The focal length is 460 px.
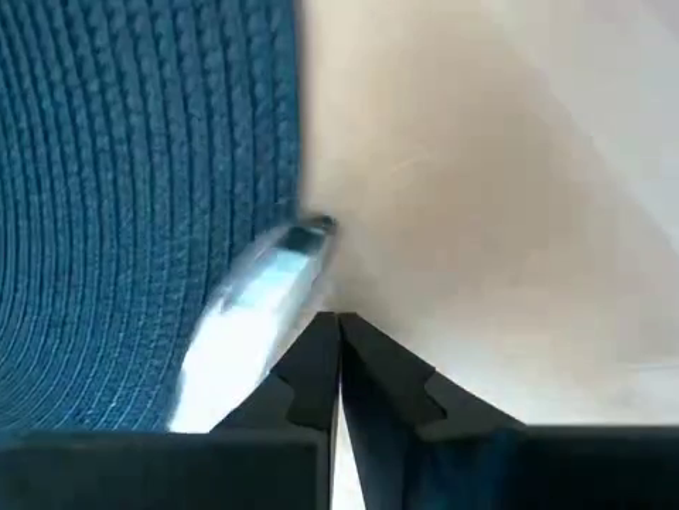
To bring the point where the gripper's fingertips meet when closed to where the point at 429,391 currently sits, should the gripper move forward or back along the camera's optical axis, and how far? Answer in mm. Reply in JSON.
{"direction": "back", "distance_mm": 41}

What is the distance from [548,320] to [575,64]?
48 millimetres

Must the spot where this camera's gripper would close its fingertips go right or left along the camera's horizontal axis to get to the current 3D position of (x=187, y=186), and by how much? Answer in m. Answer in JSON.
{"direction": "left", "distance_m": 0.038}

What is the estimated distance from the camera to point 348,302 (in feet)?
0.355

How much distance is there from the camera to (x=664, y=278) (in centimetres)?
8.8

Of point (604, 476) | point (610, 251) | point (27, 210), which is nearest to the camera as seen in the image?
point (604, 476)

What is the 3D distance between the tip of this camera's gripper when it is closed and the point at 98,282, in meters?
0.077

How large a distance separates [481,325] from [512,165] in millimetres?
34

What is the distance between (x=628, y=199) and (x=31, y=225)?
152 millimetres

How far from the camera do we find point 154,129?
0.358ft

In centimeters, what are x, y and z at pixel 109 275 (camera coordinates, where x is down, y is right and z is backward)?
(0.6, -6.8, -12.9)

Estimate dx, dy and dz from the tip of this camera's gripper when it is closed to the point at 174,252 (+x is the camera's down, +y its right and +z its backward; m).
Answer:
(-0.020, -0.045, -0.010)

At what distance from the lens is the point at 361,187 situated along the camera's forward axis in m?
0.100

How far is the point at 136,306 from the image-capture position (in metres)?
0.130

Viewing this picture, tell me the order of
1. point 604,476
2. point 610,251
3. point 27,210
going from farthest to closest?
1. point 27,210
2. point 610,251
3. point 604,476

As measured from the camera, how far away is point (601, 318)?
0.094 meters

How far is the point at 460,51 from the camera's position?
86 millimetres

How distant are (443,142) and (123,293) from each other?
9.8 cm

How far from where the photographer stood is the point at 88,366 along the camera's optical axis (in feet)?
0.473

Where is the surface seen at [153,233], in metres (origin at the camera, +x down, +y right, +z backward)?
(-0.006, -0.050, -0.120)

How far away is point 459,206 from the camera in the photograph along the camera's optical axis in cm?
9.4

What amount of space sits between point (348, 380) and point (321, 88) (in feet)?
0.196

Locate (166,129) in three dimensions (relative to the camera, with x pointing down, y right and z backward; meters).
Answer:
(-0.030, -0.042, -0.108)

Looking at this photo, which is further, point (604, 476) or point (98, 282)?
point (98, 282)

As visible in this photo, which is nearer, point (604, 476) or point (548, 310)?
point (604, 476)

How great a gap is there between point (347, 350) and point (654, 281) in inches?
2.27
